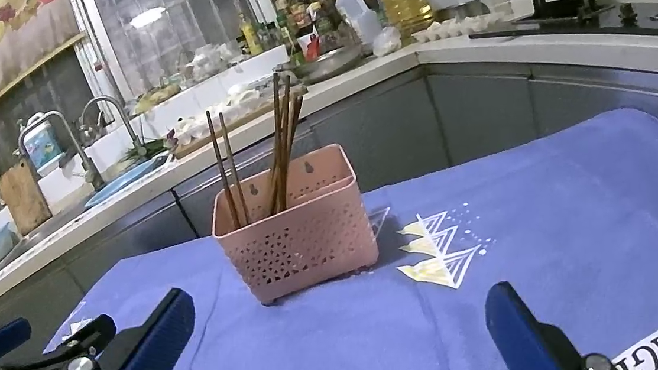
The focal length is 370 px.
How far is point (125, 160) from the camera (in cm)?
115.2
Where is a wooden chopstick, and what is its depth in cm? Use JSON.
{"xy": [242, 197], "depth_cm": 43.0}
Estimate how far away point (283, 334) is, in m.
0.35
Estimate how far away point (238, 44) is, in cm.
131.1
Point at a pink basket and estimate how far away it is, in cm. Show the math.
Position in the image: (321, 240)
Opposite edges: (225, 252), (362, 200)
Apparent size = √((362 - 225)² + (252 - 200)²) = 147 px
Actual size ≈ 15.2 cm
Distance from the camera = focal length · actual size / apparent size = 370 · 15.2 / 147 = 38.3 cm
